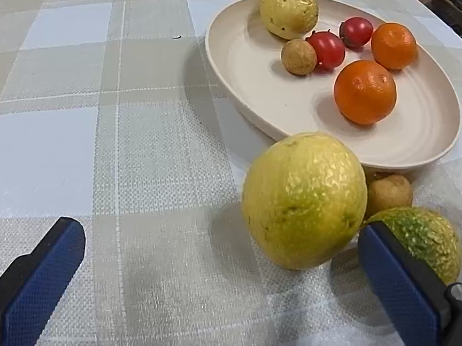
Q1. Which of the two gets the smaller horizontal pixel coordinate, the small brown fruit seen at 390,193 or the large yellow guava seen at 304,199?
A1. the large yellow guava

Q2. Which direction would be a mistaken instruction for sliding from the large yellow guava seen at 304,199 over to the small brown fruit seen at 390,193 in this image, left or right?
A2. left

